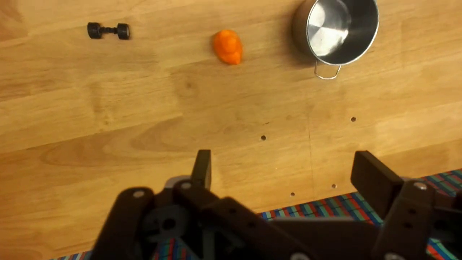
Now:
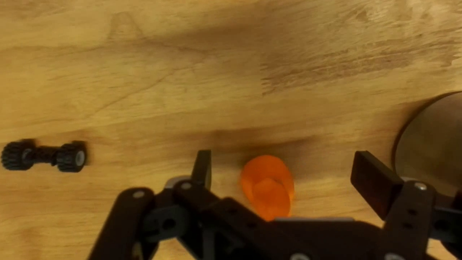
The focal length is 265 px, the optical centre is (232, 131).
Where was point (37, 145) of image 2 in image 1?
[101, 26]
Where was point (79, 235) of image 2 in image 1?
[123, 87]
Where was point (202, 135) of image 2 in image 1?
[192, 20]
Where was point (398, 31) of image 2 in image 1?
out of view
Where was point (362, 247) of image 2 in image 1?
on the gripper
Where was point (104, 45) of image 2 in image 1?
out of view
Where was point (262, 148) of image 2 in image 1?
[224, 27]
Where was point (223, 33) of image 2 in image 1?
out of view
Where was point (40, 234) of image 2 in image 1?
[100, 86]
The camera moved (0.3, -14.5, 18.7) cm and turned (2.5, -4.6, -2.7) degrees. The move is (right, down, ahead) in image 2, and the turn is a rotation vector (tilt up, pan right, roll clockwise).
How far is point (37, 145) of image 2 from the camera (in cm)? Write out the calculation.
In image 1: (101, 26)
Lens distortion: small
With the camera's turn undone = (101, 26) rotated by (-2.5, 4.6, 2.7) degrees = (133, 37)
Parallax in y = 37 − 145 = -108 px
Pixels from centre = 37 − 131 = -94 px
Depth = (focal length × move down − pixels from centre × move ahead) ÷ parallax = (265 × (-14.5) − (-94) × 18.7) ÷ (-108) = (-3842.5 − (-1757.8)) ÷ (-108) = -2084.7 ÷ (-108) = 19.3 cm
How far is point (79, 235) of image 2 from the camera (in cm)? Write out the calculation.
In image 1: (123, 87)
Lens distortion: small
With the camera's turn undone = (123, 87) rotated by (-2.5, 4.6, 2.7) degrees = (150, 95)
Parallax in y = 95 − 235 = -140 px
Pixels from centre = 95 − 131 = -36 px
Depth = (focal length × move down − pixels from centre × move ahead) ÷ parallax = (265 × (-14.5) − (-36) × 18.7) ÷ (-140) = (-3842.5 − (-673.2)) ÷ (-140) = -3169.3 ÷ (-140) = 22.6 cm
